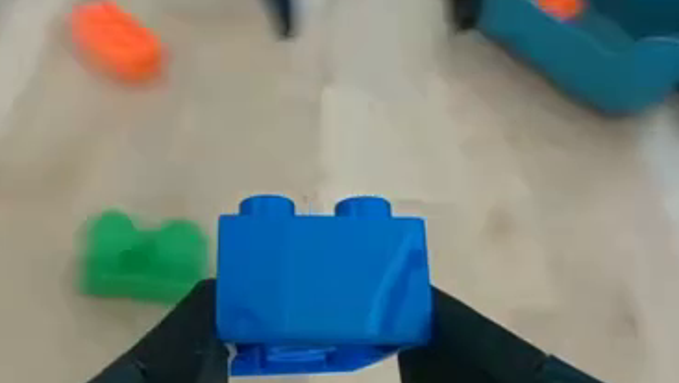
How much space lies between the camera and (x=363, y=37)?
0.48 metres

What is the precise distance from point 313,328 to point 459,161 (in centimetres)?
33.9

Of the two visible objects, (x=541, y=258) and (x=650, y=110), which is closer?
(x=541, y=258)

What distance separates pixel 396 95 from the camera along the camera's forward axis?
0.44m

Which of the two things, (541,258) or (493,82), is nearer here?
(541,258)

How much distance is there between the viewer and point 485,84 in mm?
474

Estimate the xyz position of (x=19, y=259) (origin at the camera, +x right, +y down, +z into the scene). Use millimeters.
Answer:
(-161, 34, 279)

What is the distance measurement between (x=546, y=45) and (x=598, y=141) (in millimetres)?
82

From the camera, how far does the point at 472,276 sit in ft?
1.14

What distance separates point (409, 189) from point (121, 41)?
0.21 metres

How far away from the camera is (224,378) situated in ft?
0.29

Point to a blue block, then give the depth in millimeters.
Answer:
[322,289], 83 millimeters

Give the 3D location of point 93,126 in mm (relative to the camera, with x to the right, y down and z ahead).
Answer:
(-151, -40, 349)

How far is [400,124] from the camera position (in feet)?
1.38

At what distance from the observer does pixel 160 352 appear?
72 millimetres

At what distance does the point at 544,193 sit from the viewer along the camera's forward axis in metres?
0.41

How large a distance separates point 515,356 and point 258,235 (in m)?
0.04

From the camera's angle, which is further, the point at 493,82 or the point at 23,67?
the point at 493,82
